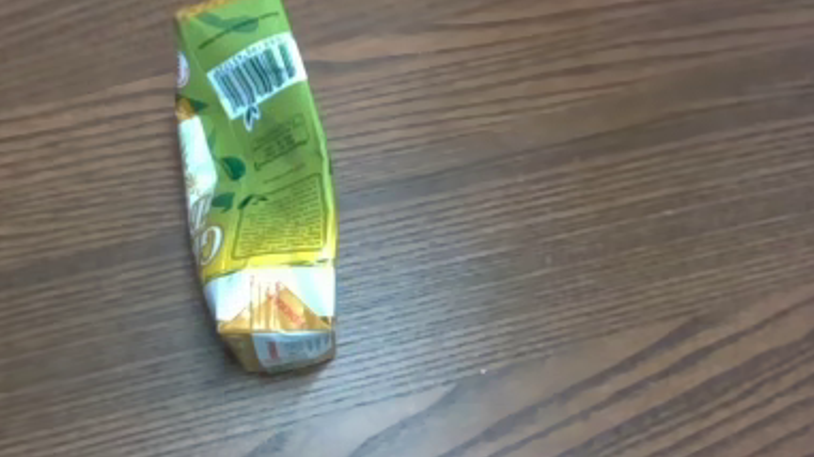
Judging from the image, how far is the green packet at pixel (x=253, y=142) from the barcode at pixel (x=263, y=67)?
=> Around 2.6 cm.
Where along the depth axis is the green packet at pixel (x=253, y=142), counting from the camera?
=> Around 24.0 cm.
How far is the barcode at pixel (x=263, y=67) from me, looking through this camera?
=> Around 23.9 cm.
